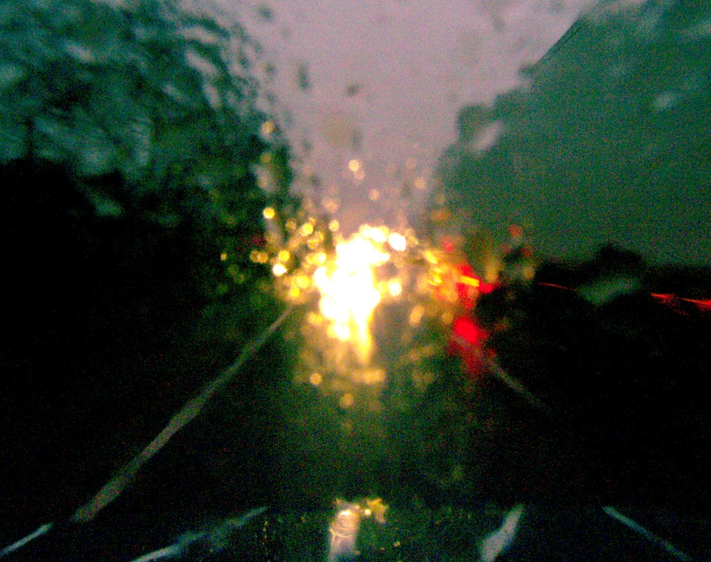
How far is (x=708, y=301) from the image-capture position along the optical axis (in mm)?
3439

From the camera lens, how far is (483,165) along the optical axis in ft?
31.2

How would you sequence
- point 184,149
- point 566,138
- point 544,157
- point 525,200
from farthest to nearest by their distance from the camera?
point 184,149, point 525,200, point 544,157, point 566,138

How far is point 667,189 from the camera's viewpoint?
153 inches

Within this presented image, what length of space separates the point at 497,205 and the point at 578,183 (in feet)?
10.5

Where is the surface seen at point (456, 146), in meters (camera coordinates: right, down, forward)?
(2.33, -3.10, 11.51)

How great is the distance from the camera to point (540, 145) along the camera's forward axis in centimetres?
660

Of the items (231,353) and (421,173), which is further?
(231,353)

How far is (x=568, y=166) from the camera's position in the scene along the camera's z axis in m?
5.63

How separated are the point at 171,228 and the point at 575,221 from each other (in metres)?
21.7

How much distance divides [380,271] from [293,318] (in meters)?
20.6

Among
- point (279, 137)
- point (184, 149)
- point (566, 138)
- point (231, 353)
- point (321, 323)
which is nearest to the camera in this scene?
point (566, 138)

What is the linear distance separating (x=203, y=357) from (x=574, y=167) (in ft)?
21.8

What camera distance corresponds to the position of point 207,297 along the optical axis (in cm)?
1886

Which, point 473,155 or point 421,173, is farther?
point 473,155

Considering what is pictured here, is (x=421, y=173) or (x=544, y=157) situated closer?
(x=421, y=173)

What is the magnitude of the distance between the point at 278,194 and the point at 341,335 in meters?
38.7

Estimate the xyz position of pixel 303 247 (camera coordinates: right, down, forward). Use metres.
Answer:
(-6.70, -4.22, 63.87)

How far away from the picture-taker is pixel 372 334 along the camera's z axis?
9705mm

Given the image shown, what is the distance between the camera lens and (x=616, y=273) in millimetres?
4545

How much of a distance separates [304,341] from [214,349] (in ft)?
6.11

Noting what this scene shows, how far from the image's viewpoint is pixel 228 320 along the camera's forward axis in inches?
533

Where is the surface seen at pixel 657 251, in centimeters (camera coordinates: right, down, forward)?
(237, -24, 398)
